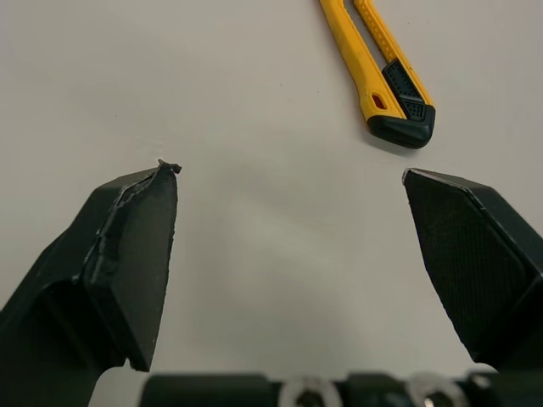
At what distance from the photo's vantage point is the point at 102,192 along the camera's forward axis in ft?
0.223

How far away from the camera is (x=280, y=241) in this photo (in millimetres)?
142

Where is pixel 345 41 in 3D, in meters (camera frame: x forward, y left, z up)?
(0.185, -0.041, 0.090)

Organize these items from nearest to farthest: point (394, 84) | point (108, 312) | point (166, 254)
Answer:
point (108, 312) → point (166, 254) → point (394, 84)

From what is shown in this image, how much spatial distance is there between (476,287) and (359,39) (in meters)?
0.157

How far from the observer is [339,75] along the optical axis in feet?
0.641

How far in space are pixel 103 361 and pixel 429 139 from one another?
15.9 centimetres

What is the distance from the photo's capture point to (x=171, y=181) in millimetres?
94

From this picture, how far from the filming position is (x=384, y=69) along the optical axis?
17.6cm

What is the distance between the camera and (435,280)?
0.271 ft

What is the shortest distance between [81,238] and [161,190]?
28 millimetres

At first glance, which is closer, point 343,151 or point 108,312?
point 108,312

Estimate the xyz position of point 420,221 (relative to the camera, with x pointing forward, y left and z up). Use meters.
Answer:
(0.091, -0.040, -0.005)

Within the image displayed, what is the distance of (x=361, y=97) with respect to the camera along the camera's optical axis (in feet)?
0.569

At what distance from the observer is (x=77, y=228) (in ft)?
0.198

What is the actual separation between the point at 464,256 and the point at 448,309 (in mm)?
15

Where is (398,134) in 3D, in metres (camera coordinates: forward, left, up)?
(0.162, -0.061, 0.033)

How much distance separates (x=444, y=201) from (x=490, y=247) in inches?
0.70

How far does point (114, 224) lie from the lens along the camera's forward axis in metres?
0.061

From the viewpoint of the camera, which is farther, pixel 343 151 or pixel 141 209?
pixel 343 151

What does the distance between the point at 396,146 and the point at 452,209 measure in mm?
109

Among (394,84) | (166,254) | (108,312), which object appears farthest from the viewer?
(394,84)

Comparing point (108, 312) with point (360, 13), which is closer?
point (108, 312)
